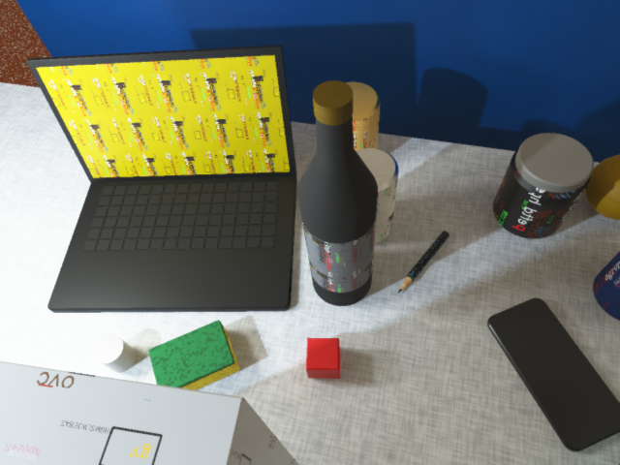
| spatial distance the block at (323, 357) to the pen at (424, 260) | 18.5 centimeters |
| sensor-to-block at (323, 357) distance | 50.8 centimeters |
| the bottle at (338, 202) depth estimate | 41.0 centimeters |
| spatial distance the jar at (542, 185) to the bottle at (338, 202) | 26.3 centimeters |
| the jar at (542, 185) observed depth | 52.3 centimeters |
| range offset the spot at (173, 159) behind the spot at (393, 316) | 10.2 centimeters |
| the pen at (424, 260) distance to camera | 59.1 centimeters |
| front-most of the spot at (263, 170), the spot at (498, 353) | the spot at (498, 353) |
